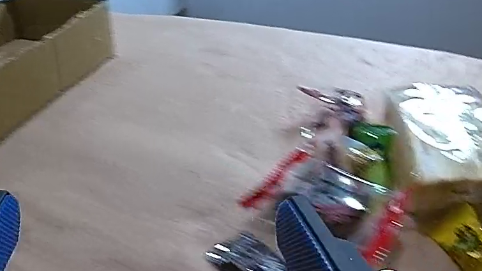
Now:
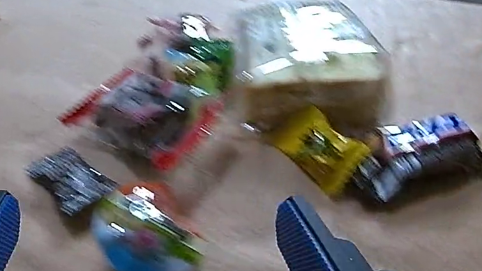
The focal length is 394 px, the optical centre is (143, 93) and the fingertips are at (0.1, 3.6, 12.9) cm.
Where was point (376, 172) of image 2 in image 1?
out of view
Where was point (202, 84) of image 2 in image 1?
[375, 175]
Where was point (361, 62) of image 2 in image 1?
out of view
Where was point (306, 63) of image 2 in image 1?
[463, 160]
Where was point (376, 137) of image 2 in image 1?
out of view
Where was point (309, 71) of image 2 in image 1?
[469, 170]
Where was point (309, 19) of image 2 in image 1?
[452, 105]
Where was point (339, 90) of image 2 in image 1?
out of view
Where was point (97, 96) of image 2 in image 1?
[277, 181]
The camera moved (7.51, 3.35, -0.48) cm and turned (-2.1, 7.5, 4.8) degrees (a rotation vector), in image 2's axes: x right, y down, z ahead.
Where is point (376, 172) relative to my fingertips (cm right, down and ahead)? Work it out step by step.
In image 1: out of view, so can't triangulate
Depth by eye ~ 15.2 cm
Right of the camera ~ 10.5 cm
Down from the camera ~ 3.6 cm
From the fingertips = (right, down, depth) - fingertips = (10.5, 3.6, 15.2) - (0.1, 3.6, 12.9) = (10.4, 0.0, 2.3) cm
Is that point where the fingertips would close? no
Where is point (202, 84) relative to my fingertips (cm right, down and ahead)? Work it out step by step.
In image 1: (375, 175)
Lens distortion: too large to triangulate
Depth by eye ~ 21.2 cm
Right of the camera = (x - centre x) * depth / focal length = (202 - 143) * 21.2 / 394 = 3.2 cm
Down from the camera = (y - centre y) * depth / focal length = (84 - 93) * 21.2 / 394 = -0.5 cm
From the fingertips = (right, down, depth) - fingertips = (3.2, -0.5, 21.2) - (0.1, 3.6, 12.9) = (3.1, -4.1, 8.3) cm
Is that point where the fingertips would close? no
